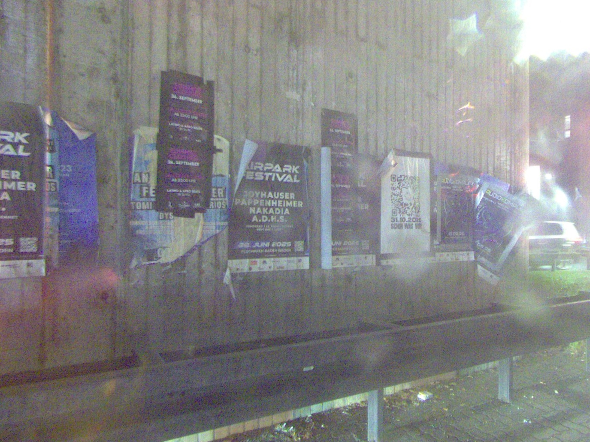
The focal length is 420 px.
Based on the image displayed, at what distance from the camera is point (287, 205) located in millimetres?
2966

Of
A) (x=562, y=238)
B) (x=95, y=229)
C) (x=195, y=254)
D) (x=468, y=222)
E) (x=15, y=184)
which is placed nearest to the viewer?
(x=15, y=184)

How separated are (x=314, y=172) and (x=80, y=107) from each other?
4.87ft

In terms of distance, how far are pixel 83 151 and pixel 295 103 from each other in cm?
137

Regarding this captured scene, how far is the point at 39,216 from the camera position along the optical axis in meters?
2.24

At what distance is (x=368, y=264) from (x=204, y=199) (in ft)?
4.54

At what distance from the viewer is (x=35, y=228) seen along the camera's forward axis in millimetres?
2250

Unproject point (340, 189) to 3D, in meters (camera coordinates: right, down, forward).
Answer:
(0.34, -0.23, 3.14)

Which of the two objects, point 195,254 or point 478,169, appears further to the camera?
point 478,169

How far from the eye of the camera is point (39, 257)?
2.22 m

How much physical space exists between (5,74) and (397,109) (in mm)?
2593

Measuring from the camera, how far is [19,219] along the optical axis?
2.21 m

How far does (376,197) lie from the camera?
3309 millimetres

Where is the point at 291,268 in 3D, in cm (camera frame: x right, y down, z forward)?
(-2, 32, 295)

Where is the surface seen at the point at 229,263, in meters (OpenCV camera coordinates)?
(-0.41, 0.26, 2.74)

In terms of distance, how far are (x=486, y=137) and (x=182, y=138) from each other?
292cm

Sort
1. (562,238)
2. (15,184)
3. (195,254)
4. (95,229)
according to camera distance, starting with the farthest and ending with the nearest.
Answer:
(562,238), (195,254), (95,229), (15,184)

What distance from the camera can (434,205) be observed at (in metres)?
3.64

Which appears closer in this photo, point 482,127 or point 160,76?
point 160,76

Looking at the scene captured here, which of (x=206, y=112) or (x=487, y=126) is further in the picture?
(x=487, y=126)

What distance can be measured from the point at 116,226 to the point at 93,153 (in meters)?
0.40

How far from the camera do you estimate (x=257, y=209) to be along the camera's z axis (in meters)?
2.82

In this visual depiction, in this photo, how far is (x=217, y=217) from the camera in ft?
8.85
